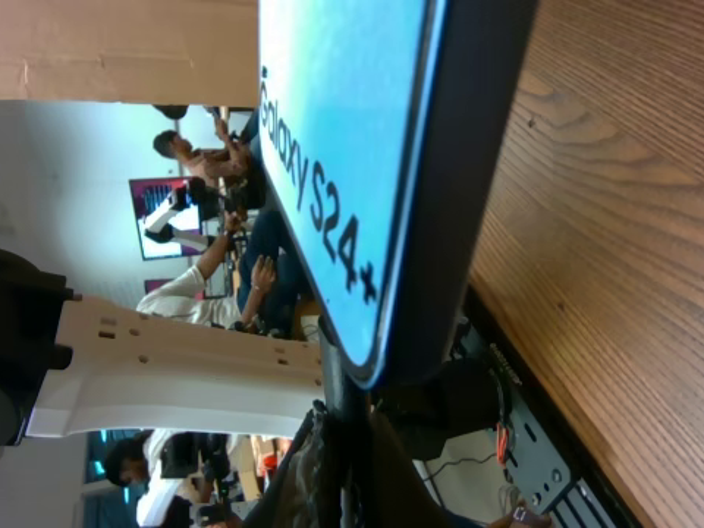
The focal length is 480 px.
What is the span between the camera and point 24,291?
0.774ft

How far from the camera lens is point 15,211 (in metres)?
3.364

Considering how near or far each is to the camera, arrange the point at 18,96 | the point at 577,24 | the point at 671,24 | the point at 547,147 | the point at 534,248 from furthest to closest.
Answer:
the point at 18,96, the point at 534,248, the point at 547,147, the point at 577,24, the point at 671,24

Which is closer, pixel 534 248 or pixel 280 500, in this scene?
pixel 280 500

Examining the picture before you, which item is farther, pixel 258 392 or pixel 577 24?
pixel 577 24

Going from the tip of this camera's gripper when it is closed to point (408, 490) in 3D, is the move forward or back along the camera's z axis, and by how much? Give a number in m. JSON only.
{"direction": "back", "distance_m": 0.032}

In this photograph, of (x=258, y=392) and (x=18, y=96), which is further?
(x=18, y=96)

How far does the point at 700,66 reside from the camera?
25.1 cm

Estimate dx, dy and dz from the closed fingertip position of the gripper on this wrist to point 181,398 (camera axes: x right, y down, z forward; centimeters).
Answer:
(-9.5, 3.9, 16.7)

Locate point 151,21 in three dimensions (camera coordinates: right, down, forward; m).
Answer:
(-0.300, -0.365, 0.714)

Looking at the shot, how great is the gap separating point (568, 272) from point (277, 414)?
0.233 metres

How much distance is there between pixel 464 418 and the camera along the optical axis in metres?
0.361

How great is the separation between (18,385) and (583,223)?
348 millimetres

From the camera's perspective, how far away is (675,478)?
0.937 feet

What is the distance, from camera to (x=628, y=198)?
0.300 meters

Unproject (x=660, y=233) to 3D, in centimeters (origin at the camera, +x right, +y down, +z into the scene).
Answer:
(18.6, -1.8, 28.1)

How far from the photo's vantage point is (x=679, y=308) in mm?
274

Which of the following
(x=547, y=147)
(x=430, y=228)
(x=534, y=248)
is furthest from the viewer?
(x=534, y=248)

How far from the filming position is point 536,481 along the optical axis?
14.69 inches

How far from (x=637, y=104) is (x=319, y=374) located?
0.855ft

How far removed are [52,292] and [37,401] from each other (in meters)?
0.055

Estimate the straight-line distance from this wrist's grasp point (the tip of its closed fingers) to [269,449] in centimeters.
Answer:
182.9

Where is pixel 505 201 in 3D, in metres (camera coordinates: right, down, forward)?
(0.136, -0.055, 0.419)

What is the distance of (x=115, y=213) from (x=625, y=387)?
367.7 cm

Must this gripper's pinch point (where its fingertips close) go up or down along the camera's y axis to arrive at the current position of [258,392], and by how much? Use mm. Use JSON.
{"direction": "down", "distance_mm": 41}

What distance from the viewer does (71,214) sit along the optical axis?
11.238ft

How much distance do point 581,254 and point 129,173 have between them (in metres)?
3.508
